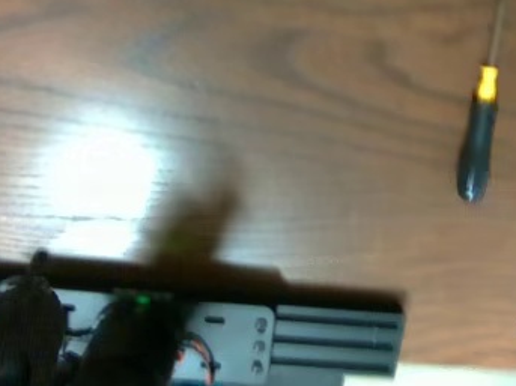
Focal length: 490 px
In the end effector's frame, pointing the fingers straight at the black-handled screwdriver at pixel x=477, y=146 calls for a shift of 13 centimetres to the right and 8 centimetres down.
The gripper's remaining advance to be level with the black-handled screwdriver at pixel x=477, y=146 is 25 centimetres.
